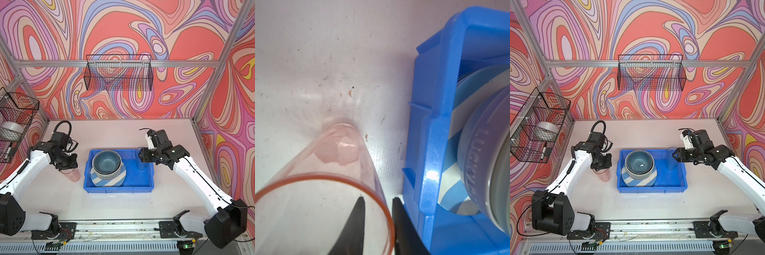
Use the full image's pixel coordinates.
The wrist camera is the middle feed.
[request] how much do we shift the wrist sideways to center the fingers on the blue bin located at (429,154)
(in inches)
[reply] 1.8 in right, roughly.
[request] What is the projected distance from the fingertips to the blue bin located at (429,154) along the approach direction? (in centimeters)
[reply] 4.0 cm in the pointing direction.
